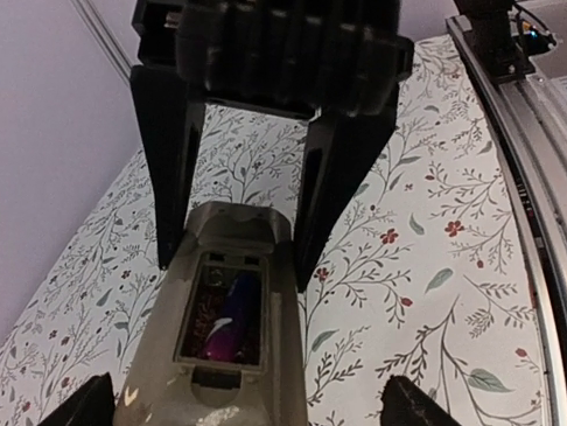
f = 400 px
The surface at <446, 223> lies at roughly thirty-five centimetres from the camera.
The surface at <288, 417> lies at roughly nine centimetres from the camera.
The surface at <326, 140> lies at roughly fourteen centimetres from the camera.
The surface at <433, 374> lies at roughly twenty-six centimetres from the camera.
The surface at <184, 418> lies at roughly eight centimetres from the camera.
